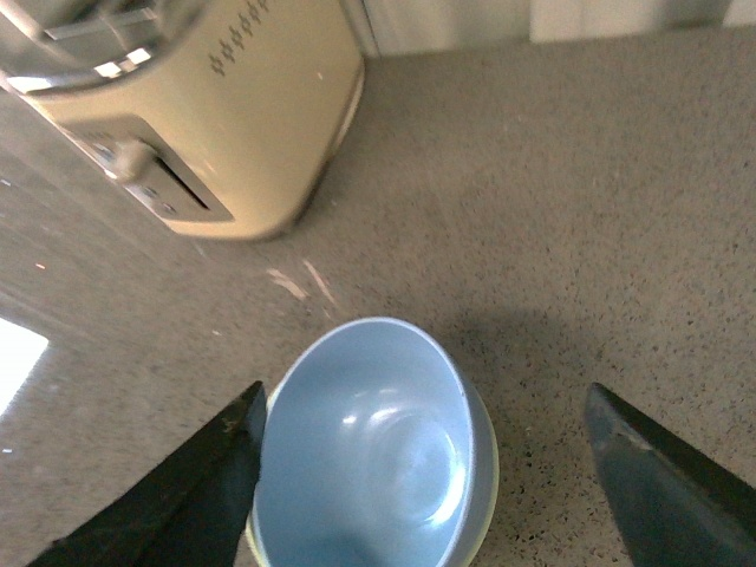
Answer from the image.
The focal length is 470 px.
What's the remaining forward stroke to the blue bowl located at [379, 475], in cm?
11.0 cm.
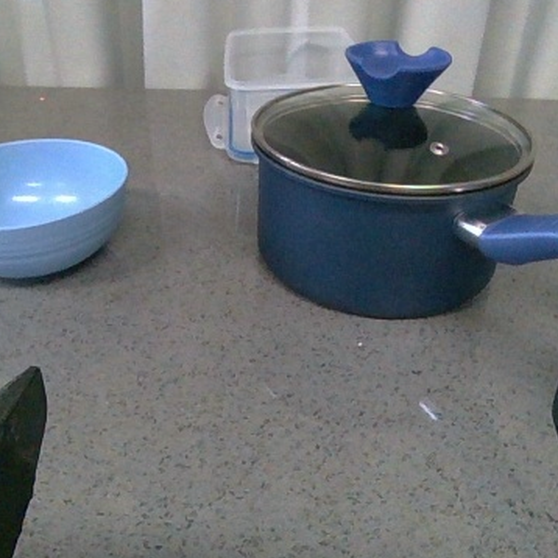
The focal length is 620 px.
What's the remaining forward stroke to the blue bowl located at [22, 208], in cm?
33.1 cm.
